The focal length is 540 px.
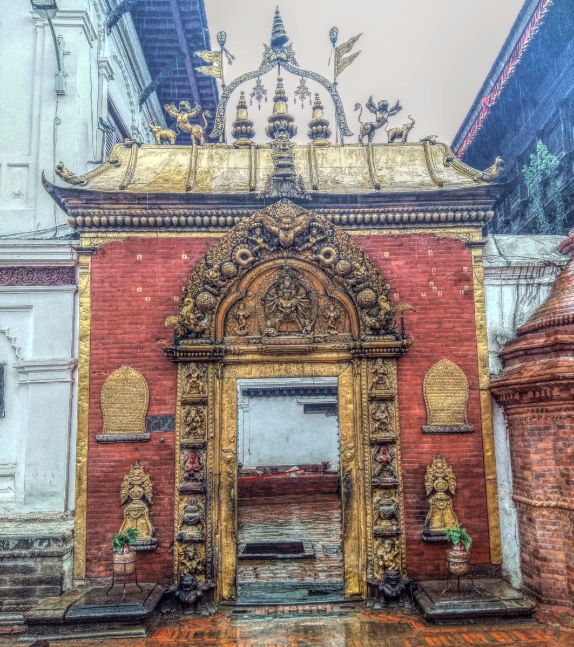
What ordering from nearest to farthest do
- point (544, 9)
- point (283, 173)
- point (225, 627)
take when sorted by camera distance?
1. point (225, 627)
2. point (283, 173)
3. point (544, 9)

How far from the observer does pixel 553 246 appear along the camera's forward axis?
8336 millimetres

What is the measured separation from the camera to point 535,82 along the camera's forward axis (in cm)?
1312

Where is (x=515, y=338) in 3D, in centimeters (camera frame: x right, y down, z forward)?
(316, 21, 748)

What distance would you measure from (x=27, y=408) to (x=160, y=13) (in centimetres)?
1056

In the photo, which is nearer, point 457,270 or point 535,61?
point 457,270

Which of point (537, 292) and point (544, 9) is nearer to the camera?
point (537, 292)

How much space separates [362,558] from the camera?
7.16m

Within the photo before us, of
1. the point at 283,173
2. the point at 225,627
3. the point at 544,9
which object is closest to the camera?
the point at 225,627

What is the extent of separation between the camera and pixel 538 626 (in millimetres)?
6176

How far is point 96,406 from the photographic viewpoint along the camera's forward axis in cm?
734

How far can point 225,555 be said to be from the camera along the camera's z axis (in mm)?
7152

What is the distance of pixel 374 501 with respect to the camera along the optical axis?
23.6 feet

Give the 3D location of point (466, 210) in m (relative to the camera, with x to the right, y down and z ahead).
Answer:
(2.58, -1.63, 7.77)

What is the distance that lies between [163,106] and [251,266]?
11.5m

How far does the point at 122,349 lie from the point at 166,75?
10.5 m

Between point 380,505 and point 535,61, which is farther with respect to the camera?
point 535,61

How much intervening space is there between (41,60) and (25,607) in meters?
8.88

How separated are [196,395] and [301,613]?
303 cm

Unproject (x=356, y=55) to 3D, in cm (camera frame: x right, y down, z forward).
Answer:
(124, -477, 963)

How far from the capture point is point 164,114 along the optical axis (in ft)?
56.4

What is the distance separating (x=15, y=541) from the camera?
21.9 ft

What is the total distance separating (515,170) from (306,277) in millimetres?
10186
